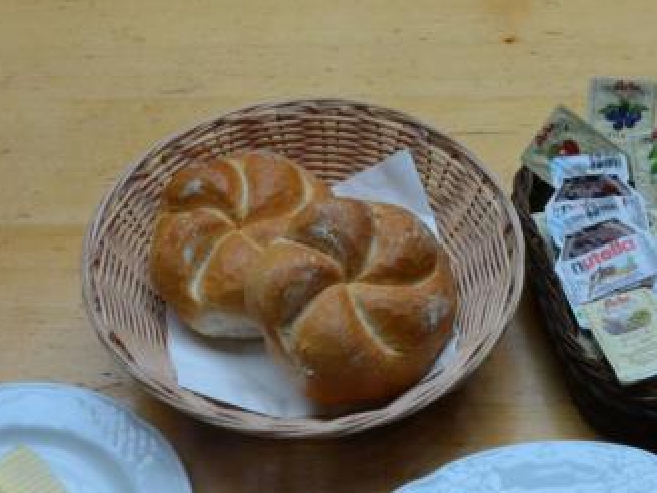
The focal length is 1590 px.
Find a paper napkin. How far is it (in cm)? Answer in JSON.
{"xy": [251, 357], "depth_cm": 79.6}
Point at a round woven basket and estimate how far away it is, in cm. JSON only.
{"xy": [335, 161], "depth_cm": 86.3}
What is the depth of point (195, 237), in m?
0.783
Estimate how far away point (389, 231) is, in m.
0.778
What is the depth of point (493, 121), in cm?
90.5
